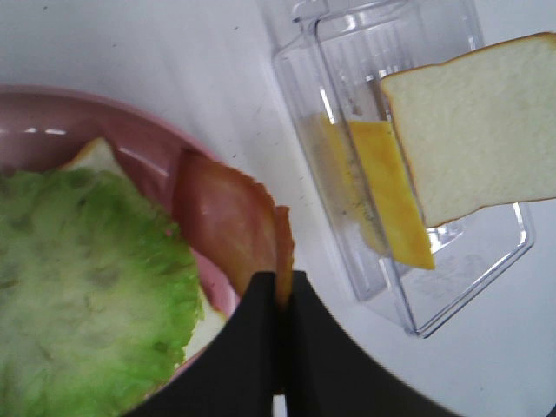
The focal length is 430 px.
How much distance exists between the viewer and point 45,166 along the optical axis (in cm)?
18.9

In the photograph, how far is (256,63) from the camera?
25.0 centimetres

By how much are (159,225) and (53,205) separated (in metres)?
0.042

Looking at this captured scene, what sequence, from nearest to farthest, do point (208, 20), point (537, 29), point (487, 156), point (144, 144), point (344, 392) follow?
1. point (344, 392)
2. point (144, 144)
3. point (208, 20)
4. point (487, 156)
5. point (537, 29)

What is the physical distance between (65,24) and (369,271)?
226 mm

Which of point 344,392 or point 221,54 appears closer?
point 344,392

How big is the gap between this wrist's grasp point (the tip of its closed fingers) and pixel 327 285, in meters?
0.163

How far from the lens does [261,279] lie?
110 mm

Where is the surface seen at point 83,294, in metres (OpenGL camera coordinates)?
(-0.079, -0.043, -0.178)

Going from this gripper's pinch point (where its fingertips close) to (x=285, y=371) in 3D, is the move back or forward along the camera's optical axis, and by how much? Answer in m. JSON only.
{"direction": "back", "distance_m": 0.018}

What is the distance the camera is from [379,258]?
0.790 feet

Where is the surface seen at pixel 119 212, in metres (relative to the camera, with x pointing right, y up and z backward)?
(-0.066, -0.010, -0.182)

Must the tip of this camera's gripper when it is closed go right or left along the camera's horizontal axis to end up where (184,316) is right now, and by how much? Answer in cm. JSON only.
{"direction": "left", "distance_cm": 4.2}

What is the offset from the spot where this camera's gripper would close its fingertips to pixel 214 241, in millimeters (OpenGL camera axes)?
(-26, 10, -59)

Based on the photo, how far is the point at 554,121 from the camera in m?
0.259

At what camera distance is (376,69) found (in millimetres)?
295

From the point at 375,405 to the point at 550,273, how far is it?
43.5 centimetres

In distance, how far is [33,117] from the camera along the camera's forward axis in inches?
7.02

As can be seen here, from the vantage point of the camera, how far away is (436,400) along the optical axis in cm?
33.2

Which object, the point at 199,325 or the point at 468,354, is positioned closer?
the point at 199,325

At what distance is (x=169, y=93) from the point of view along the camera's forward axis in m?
0.224

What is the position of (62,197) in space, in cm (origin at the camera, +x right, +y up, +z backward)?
(-8.5, -0.3, -17.2)

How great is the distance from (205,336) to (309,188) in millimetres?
110

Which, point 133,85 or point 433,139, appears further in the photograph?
point 433,139

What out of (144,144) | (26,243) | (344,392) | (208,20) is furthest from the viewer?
(208,20)

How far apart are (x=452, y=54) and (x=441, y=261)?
156 mm

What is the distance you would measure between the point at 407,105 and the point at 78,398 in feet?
0.786
